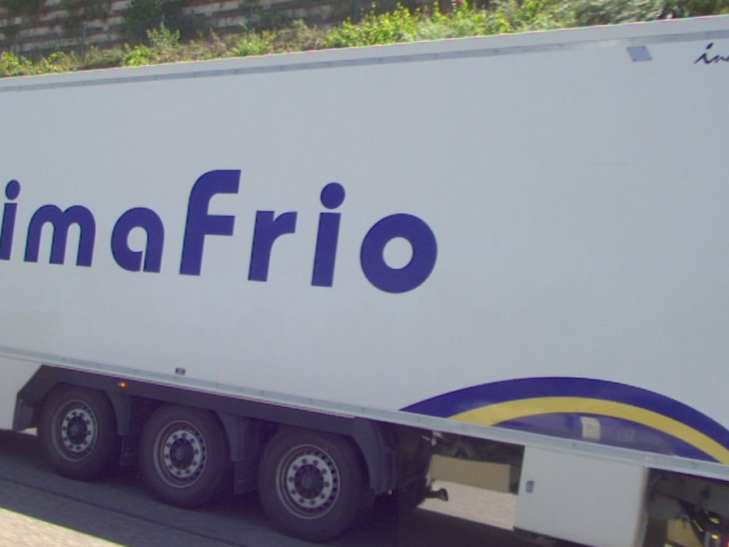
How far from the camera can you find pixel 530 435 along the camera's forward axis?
585 centimetres

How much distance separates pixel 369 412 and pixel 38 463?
4.06 metres

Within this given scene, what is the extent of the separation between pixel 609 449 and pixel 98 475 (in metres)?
5.02

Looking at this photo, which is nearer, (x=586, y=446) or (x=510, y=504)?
(x=586, y=446)

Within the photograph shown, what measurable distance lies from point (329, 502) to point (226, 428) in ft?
4.66

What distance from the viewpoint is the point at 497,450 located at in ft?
21.1

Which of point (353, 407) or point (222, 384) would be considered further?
point (222, 384)

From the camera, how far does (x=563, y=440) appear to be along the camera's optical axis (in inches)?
227

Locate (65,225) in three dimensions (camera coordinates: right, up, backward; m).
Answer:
(-3.06, 0.49, -7.92)

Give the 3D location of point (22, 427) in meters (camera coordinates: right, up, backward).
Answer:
(-3.55, -1.52, -7.82)

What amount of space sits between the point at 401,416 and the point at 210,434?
1.85 m

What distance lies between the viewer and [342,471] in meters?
6.62

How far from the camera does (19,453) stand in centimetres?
855

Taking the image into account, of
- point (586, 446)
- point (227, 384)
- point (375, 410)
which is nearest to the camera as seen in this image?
point (586, 446)

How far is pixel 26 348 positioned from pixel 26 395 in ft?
1.54

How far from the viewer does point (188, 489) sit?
796 cm

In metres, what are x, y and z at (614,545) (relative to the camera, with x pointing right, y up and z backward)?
(1.66, -1.78, -5.60)

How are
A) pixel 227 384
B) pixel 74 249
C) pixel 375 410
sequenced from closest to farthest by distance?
pixel 375 410
pixel 227 384
pixel 74 249

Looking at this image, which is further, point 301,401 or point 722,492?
point 301,401

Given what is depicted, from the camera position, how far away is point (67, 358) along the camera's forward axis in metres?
7.63

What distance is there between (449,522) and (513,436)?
103 inches

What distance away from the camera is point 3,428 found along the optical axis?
25.9ft

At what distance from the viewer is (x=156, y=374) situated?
719 centimetres
